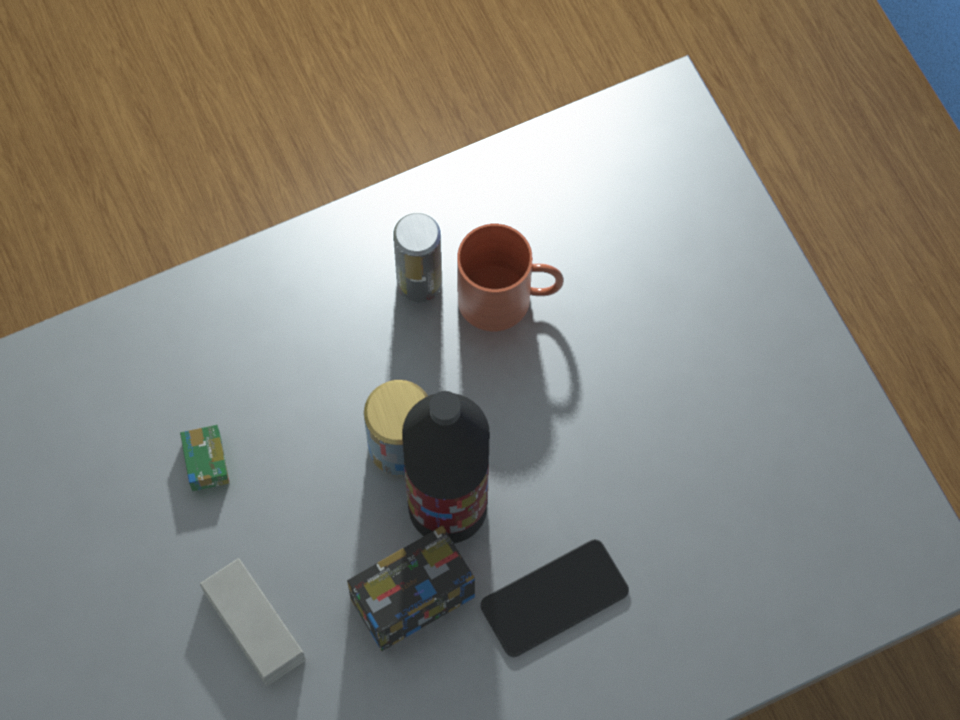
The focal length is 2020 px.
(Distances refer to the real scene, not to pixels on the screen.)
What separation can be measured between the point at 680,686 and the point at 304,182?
1233 mm

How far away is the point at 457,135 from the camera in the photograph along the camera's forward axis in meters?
3.133

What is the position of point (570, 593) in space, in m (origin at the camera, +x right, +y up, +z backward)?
(0.098, -0.253, -2.181)

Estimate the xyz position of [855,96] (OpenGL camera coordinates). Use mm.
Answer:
(589, 414, -3164)

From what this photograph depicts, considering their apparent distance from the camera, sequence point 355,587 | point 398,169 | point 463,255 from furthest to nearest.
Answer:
point 398,169 → point 463,255 → point 355,587

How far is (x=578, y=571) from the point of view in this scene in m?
2.191

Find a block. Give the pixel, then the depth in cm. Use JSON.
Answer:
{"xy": [253, 622], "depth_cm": 213.8}

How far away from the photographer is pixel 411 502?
2.144m

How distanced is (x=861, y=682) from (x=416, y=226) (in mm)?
1039

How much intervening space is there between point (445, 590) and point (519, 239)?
0.406 meters

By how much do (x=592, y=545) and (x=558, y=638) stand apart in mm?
109

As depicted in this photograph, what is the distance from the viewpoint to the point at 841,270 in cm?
304.9

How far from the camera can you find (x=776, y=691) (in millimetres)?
2150

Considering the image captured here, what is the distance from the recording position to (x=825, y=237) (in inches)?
120.88

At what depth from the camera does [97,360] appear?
229.0cm

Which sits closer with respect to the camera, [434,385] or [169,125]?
[434,385]

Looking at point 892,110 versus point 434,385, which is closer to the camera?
point 434,385

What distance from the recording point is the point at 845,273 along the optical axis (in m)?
3.048

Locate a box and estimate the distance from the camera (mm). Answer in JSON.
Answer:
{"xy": [204, 457], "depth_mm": 2216}
